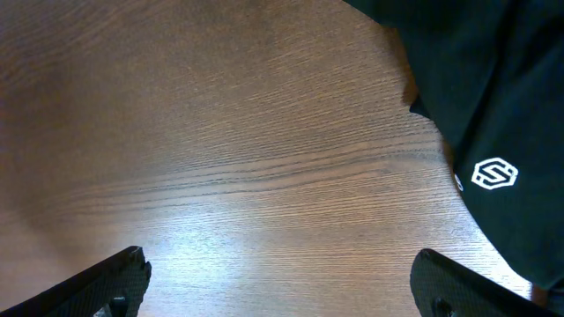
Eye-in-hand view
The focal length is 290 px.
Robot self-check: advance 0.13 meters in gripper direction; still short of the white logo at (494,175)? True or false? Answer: False.
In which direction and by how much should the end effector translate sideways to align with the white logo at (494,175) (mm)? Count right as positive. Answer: 133
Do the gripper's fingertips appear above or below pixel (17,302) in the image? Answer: Above.
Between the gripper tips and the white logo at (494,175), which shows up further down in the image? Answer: The gripper tips.
